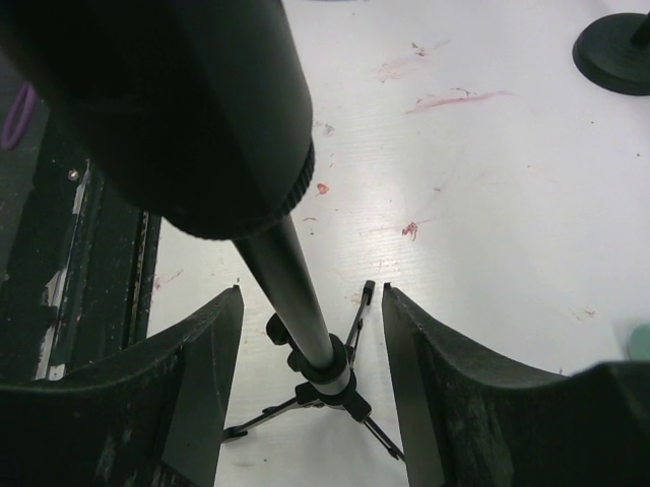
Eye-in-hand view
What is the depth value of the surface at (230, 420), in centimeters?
29.8
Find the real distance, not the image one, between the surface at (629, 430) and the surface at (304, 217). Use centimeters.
34.3
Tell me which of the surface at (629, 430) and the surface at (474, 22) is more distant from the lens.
surface at (474, 22)
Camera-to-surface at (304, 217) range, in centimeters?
37.0
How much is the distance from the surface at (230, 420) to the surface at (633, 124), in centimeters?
45.3
